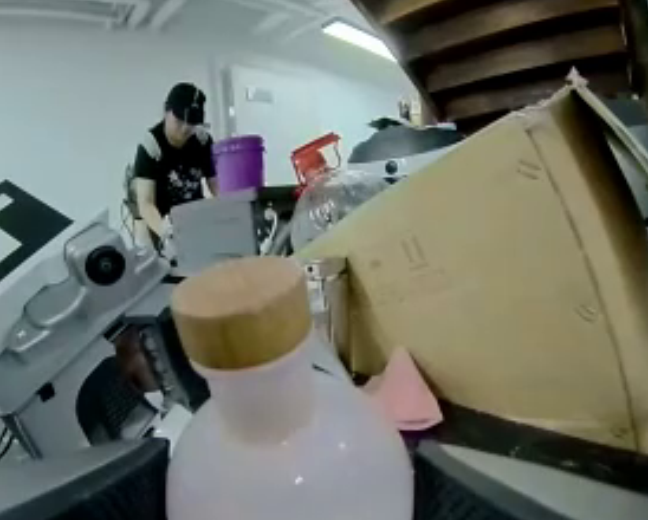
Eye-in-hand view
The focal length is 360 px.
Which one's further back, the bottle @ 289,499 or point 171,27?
point 171,27
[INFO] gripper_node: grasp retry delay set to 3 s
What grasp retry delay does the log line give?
The log line gives a grasp retry delay of 3 s.
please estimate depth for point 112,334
14.2 centimetres
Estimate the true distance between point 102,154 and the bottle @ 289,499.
259.9 centimetres
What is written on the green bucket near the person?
The bucket near the person is purple, not green, and no writing on it can be made out.
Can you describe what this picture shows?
A pale bottle stands in front of a cluttered room with a large cardboard box, assorted equipment and a person in a black cap working in the background.
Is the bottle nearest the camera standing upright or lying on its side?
standing upright
